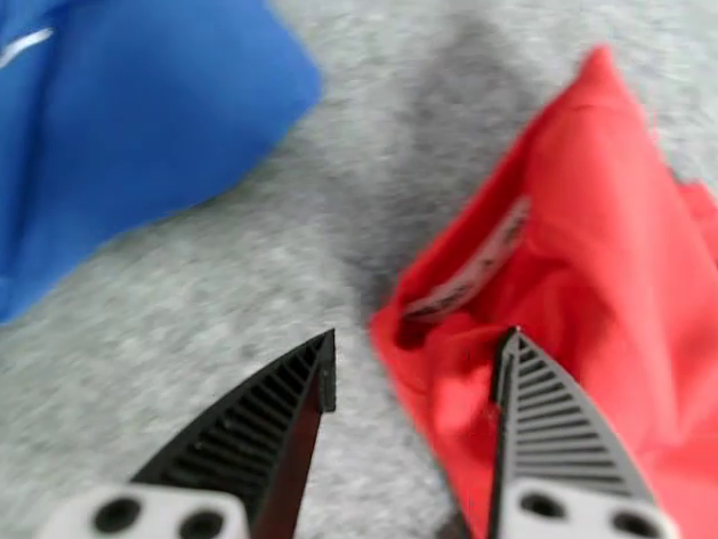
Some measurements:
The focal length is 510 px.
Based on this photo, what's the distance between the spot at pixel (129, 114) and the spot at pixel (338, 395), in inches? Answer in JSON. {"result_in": 4.5}
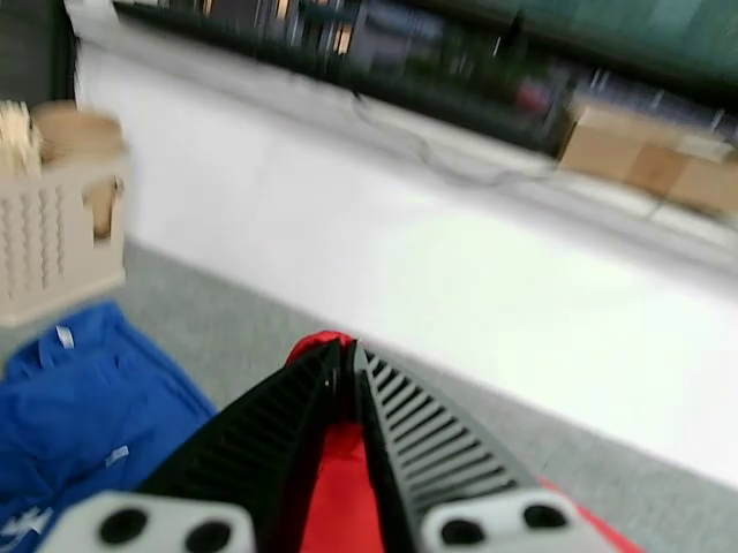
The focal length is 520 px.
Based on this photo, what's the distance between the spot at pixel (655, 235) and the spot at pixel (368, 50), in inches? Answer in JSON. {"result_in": 12.7}
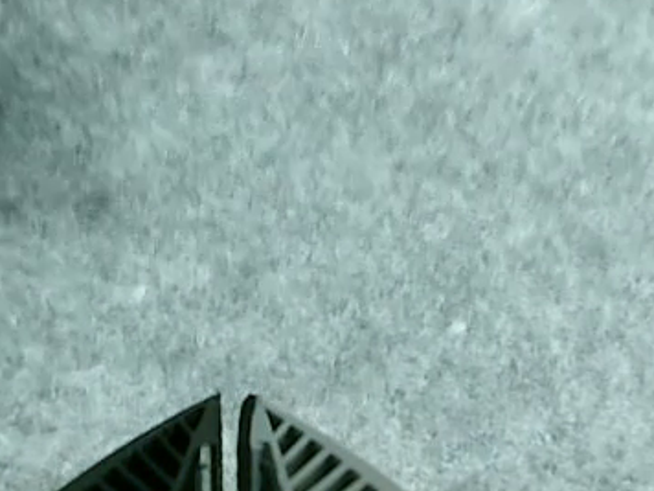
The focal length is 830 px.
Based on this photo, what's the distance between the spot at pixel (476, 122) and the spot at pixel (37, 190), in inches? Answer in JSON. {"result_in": 3.9}
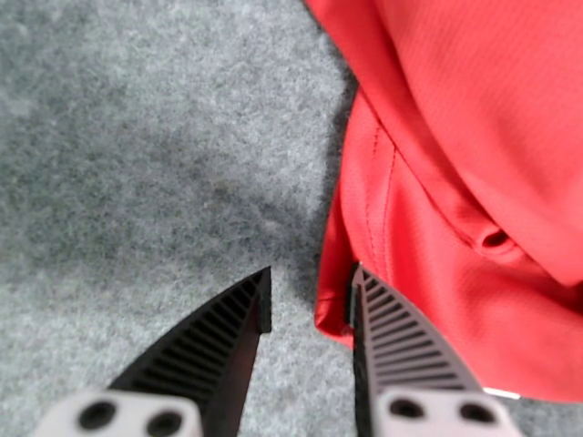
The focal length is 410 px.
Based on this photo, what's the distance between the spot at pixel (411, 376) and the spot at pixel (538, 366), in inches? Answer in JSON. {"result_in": 3.0}
